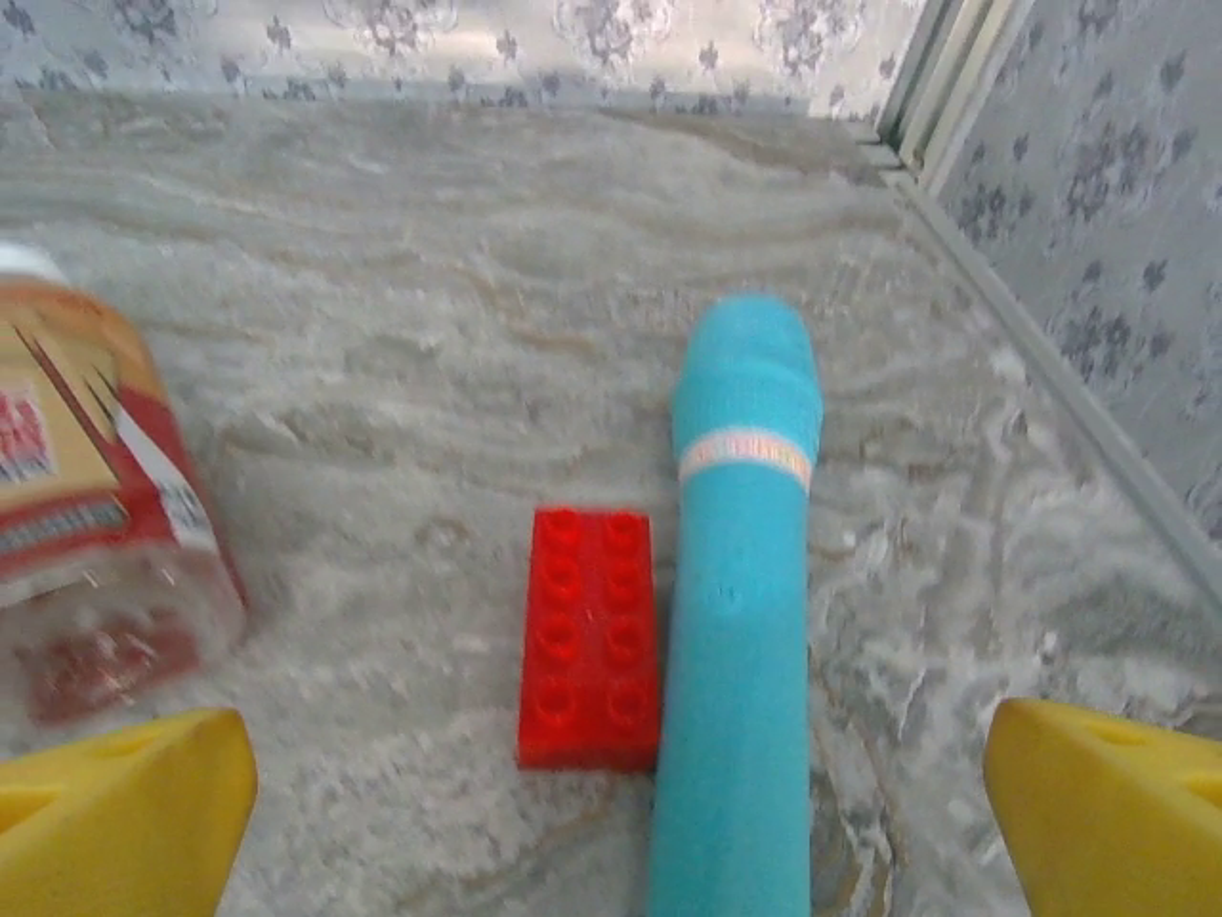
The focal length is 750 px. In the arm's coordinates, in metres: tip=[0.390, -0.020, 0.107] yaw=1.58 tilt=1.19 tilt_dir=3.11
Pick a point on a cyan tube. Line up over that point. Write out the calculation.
Cyan tube: at (736, 612)
Going straight down, the gripper lands at: (575, 906)
Gap right in the image ≈ 0.032 m
Gap up in the image ≈ 0.053 m
Image right, in the arm's axes = (cos(yaw), sin(yaw)) = (cos(1.58), sin(1.58)) = (-0.009, 1.000)
Image up, in the arm's axes = (-sin(yaw), cos(yaw)) = (-1.000, -0.009)
Move = gap right × image right + gap up × image up = 0.032 × (-0.009, 1.000) + 0.053 × (-1.000, -0.009) = (-0.053, 0.032) m
Target = tip + move = (0.390, -0.020) + (-0.053, 0.032) = (0.337, 0.012) m
Distance to move = √((-0.053)² + 0.032²) = 0.062 m
Lined up before moving (within 0.02 m)? 0.062 ≥ 0.02, so no
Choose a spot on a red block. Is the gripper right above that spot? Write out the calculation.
Red block: at (589, 637)
Going straight down, the gripper lands at: (575, 906)
Gap right in the image ≈ 0.000 m
Gap up in the image ≈ 0.052 m
Image right, in the arm's axes = (cos(yaw), sin(yaw)) = (cos(1.58), sin(1.58)) = (-0.009, 1.000)
Image up, in the arm's axes = (-sin(yaw), cos(yaw)) = (-1.000, -0.009)
Move = gap right × image right + gap up × image up = 0.000 × (-0.009, 1.000) + 0.052 × (-1.000, -0.009) = (-0.052, 0.000) m
Target = tip + move = (0.390, -0.020) + (-0.052, 0.000) = (0.338, -0.020) m
Distance to move = √((-0.052)² + 0.000²) = 0.052 m
Lined up (within 0.02 m)? 0.052 ≥ 0.02, so no
